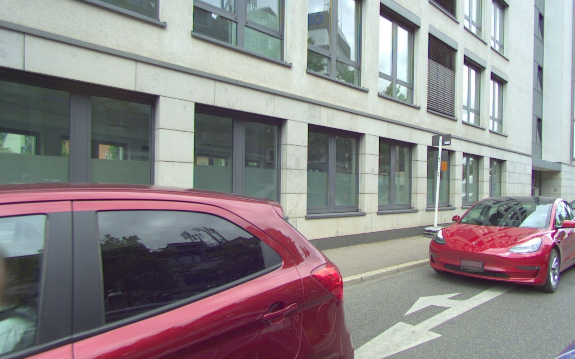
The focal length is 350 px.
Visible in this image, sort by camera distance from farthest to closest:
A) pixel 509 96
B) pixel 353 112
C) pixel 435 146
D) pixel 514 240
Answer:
1. pixel 509 96
2. pixel 435 146
3. pixel 353 112
4. pixel 514 240

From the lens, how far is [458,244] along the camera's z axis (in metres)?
5.78

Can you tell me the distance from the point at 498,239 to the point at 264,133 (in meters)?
7.00

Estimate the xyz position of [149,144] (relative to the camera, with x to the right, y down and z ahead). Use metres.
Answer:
(-2.23, -0.55, 5.63)

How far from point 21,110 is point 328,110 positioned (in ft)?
22.4

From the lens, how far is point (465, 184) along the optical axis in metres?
13.2

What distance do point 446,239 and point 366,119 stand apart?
3939 mm

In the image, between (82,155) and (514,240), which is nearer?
(82,155)

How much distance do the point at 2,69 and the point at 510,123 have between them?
18278mm

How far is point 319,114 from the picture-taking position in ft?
26.0

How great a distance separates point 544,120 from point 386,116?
20.9 m

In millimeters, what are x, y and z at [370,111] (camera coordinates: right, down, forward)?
(2186, -1721, 9220)

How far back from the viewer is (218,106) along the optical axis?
6.34 m

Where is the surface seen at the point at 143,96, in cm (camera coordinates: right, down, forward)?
(-228, -127, 554)

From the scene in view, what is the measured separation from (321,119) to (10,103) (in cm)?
643

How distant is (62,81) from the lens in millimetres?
4813

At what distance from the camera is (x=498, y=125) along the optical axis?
16496 millimetres

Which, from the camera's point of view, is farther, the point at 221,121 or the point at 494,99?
the point at 494,99

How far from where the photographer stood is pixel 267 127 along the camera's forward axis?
9727 mm

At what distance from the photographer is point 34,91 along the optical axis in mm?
6130

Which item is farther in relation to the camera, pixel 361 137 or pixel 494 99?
pixel 494 99

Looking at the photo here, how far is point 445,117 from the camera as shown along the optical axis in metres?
12.0

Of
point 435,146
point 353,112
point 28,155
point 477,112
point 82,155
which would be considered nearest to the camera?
point 28,155
